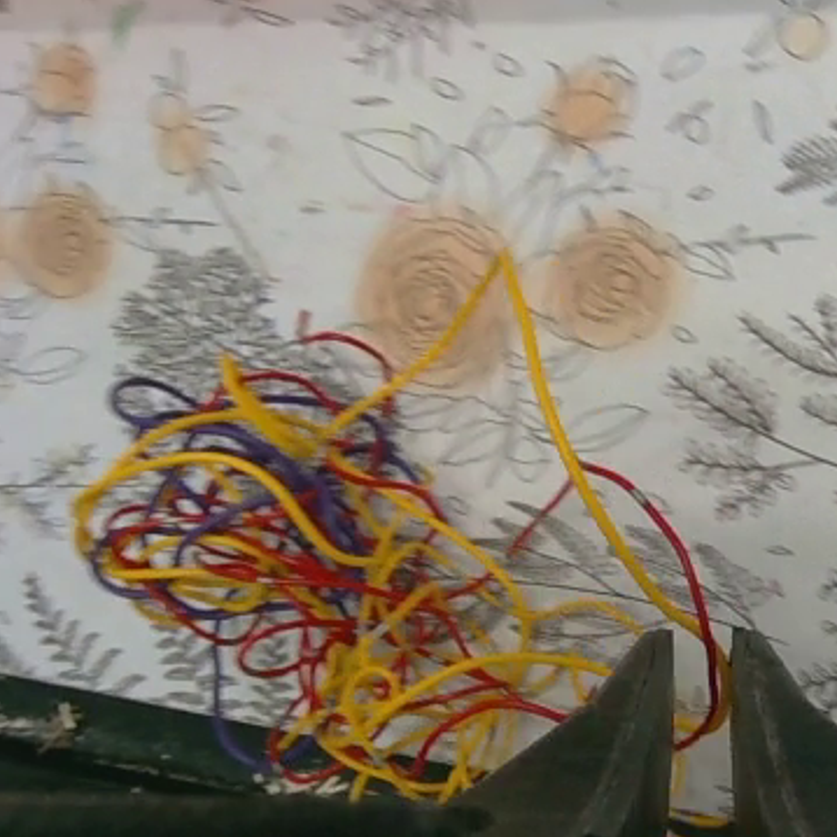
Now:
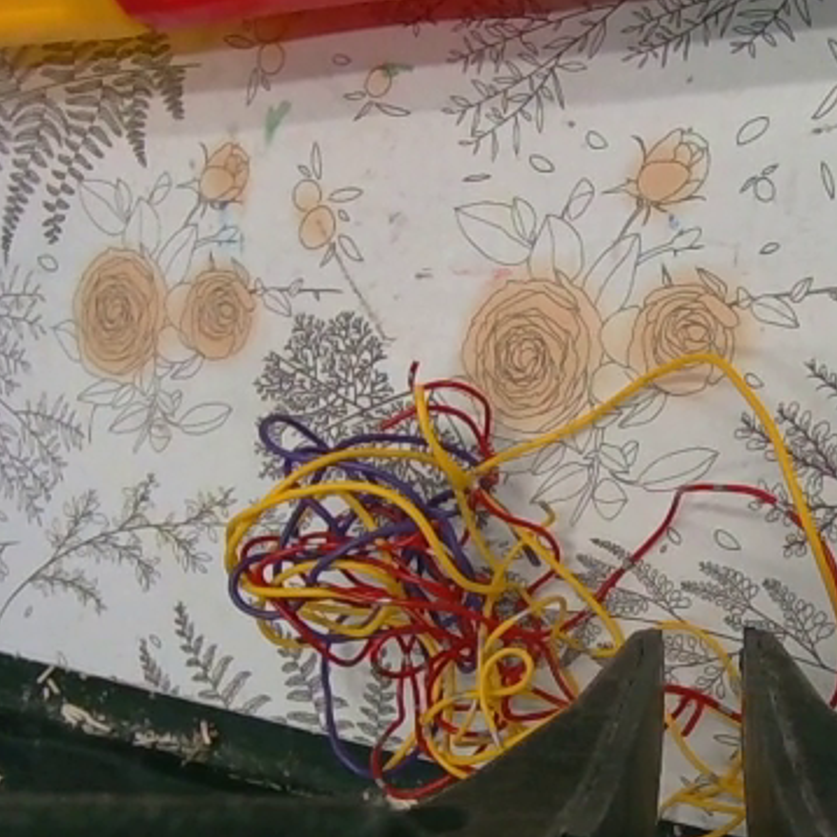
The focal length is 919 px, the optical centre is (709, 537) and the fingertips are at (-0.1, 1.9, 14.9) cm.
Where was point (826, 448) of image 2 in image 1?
[761, 407]
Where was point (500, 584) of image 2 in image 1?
[394, 555]
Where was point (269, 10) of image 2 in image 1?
out of view
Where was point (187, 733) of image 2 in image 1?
[45, 717]
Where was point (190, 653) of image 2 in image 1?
[46, 630]
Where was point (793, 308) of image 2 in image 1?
[727, 259]
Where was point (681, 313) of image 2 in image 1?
[606, 261]
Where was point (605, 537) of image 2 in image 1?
[523, 500]
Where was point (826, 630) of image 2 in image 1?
[760, 596]
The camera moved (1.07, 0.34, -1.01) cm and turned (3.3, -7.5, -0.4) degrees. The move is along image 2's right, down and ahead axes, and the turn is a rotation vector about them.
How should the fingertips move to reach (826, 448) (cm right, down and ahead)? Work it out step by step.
Match in image 1: (761, 407)
Lens distortion: small
With the camera's turn undone = (761, 407) rotated by (-3.3, 7.5, 0.4) degrees = (883, 460)
Shift in x = 883 - 826 = 57 px
Pixels from centre = 883 - 709 = 174 px
Depth = (focal length * move right - pixels from centre * move ahead) / shift = (919 * 1.07 - 174 * (-1.01)) / 57 = (983.33 - (-175.74)) / 57 = 1159.07 / 57 = 20.3 cm
Right of the camera = (x - centre x) * depth / focal length = (826 - 709) * 20.3 / 919 = 2.6 cm
Down from the camera = (y - centre y) * depth / focal length = (448 - 537) * 20.3 / 919 = -2.0 cm
From the fingertips = (right, down, depth) - fingertips = (2.6, -2.0, 20.3) - (-0.1, 1.9, 14.9) = (2.7, -3.9, 5.4) cm
Would closing now pinch that exact spot? no
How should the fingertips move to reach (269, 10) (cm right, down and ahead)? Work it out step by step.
Match in image 1: out of view, so can't triangulate
Estimated depth: about 22.3 cm
Right of the camera: about -10.8 cm
Down from the camera: about -13.0 cm
From the fingertips = (right, down, depth) - fingertips = (-10.8, -13.0, 22.3) - (-0.1, 1.9, 14.9) = (-10.7, -14.9, 7.4) cm
Would closing now pinch that exact spot? no
